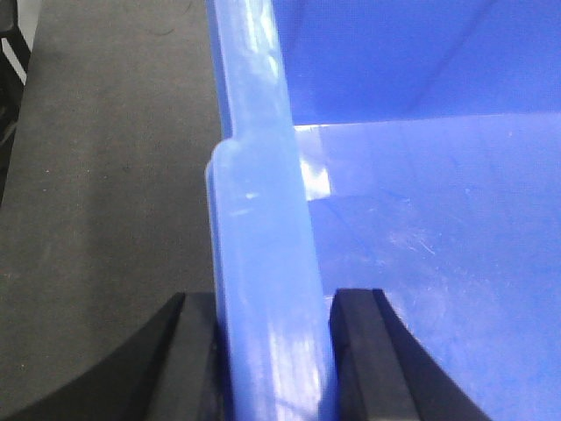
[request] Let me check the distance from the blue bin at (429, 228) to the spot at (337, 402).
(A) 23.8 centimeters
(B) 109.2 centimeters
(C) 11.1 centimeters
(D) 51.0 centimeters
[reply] A
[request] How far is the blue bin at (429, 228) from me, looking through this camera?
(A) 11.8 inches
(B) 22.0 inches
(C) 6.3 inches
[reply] A
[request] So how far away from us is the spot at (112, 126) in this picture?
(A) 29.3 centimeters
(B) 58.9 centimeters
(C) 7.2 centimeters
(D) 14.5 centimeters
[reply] B
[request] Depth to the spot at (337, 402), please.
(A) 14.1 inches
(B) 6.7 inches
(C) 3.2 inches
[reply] C
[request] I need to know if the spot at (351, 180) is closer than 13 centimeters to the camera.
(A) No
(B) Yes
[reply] A
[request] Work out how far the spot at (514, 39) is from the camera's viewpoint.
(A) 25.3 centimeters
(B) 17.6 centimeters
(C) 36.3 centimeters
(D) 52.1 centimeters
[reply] A
